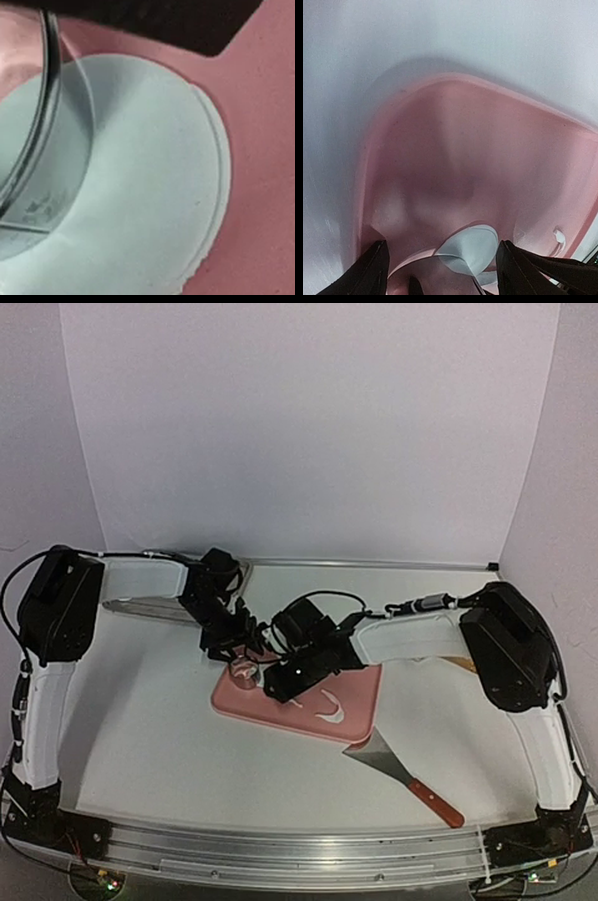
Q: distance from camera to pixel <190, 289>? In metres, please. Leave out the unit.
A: 0.101
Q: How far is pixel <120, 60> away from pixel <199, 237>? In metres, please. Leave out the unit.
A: 0.040
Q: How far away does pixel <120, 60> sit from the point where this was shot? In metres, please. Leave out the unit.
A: 0.105
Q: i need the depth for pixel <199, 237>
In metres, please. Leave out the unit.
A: 0.101
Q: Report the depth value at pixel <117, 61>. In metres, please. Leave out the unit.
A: 0.105
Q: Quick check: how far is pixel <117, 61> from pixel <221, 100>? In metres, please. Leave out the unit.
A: 0.023
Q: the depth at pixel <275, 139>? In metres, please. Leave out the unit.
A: 0.104
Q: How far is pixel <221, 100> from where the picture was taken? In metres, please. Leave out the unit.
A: 0.105
